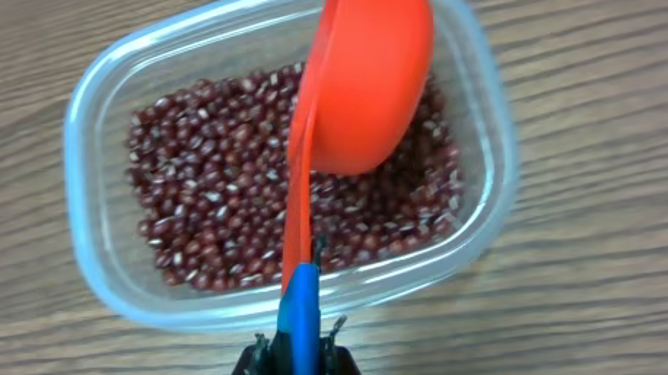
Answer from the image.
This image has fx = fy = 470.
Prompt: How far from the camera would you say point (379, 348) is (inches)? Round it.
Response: around 9 in

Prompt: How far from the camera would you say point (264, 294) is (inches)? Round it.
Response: around 6 in

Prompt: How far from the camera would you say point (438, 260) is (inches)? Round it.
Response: around 6 in

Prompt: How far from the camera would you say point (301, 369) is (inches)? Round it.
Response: around 3 in

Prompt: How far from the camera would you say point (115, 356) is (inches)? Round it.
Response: around 9 in

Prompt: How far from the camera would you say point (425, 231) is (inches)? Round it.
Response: around 7 in

